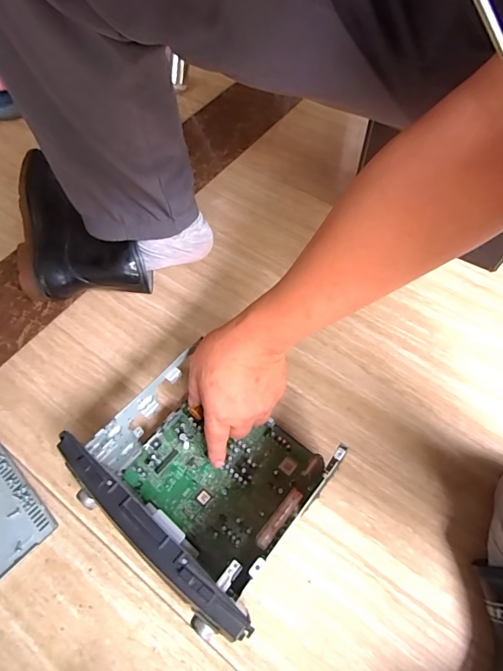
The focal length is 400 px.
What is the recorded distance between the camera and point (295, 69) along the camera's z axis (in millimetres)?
325

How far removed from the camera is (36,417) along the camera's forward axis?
0.491 meters

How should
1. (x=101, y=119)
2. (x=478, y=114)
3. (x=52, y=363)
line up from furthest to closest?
(x=52, y=363), (x=101, y=119), (x=478, y=114)

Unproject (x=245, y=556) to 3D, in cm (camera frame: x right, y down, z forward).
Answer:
(-0.6, 21.3, 39.0)

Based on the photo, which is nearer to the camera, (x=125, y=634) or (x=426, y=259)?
(x=426, y=259)

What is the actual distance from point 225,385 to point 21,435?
0.937 feet

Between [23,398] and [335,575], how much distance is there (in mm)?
413

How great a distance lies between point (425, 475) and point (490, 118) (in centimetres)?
35.8

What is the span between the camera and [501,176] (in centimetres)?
22.6

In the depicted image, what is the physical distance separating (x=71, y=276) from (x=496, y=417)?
0.562m

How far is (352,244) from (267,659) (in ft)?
1.223

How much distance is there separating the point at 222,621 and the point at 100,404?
0.961 ft

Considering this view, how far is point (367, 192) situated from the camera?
0.275 meters

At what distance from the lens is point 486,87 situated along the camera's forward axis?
0.229 m

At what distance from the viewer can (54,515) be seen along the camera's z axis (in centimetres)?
43.2

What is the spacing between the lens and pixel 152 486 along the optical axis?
1.407 ft

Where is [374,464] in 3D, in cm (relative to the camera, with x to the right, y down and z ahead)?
(13.7, 14.4, 45.0)

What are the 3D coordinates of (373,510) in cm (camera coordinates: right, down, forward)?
(12.7, 18.3, 42.2)

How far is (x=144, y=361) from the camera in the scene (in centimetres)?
52.3

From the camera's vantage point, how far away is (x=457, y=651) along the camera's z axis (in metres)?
0.368

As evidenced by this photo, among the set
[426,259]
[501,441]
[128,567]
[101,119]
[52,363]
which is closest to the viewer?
[426,259]

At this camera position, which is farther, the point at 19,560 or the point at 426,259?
the point at 19,560
